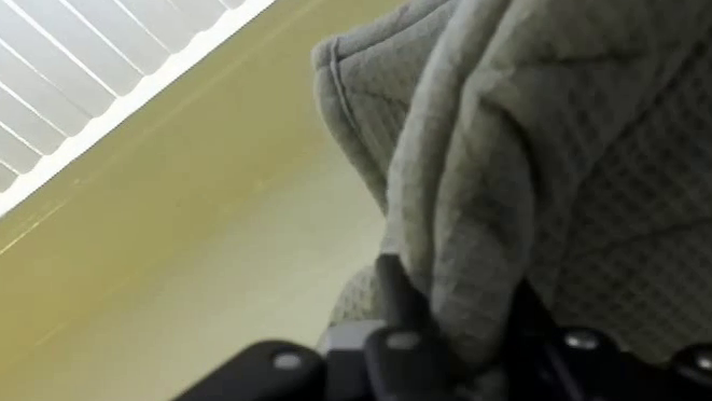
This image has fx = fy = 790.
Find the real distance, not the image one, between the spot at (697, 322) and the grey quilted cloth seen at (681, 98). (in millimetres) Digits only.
51

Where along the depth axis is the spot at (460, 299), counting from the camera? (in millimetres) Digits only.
137

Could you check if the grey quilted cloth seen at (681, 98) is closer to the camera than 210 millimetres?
yes

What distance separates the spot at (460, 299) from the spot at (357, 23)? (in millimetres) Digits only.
330

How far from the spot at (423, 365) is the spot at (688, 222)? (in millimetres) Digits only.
72

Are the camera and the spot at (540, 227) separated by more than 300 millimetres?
no

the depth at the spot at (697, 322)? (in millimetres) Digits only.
170

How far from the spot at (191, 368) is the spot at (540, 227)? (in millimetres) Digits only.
326

